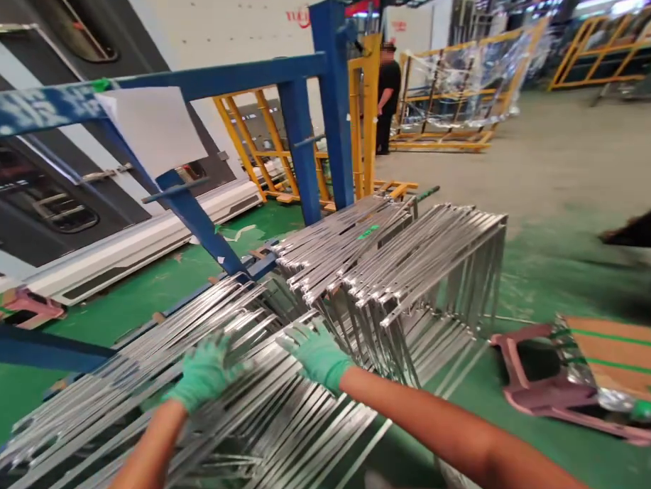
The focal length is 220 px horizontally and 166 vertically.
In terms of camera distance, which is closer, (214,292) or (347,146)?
(214,292)

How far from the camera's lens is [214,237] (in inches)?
21.59

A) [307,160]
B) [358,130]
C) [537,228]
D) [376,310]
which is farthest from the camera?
[537,228]

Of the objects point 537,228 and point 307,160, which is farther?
point 537,228

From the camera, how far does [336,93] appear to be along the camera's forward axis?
0.59 meters

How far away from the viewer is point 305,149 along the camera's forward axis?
0.65 m

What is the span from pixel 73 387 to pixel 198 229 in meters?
0.52

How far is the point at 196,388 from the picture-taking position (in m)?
0.32

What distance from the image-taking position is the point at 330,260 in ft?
2.13

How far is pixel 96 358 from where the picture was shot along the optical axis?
471mm

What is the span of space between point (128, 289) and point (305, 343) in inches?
90.48

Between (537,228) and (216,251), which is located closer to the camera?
(216,251)

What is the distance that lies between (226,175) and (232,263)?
1968 mm

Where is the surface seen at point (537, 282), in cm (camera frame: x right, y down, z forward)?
(147.1, 34.9, 178.1)

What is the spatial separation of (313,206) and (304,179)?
13.9 cm

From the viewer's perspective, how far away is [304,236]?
790 mm

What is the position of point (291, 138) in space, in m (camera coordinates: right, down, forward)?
(-0.099, -0.396, 0.618)

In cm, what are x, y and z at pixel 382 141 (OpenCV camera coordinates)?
(72.7, -178.6, 303.0)

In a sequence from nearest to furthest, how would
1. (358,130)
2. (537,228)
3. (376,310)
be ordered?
(376,310)
(358,130)
(537,228)

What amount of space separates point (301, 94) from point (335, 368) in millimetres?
790

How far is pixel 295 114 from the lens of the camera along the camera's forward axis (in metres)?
0.57

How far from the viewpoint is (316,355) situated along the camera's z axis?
0.43 meters

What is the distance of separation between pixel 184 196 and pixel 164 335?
455mm
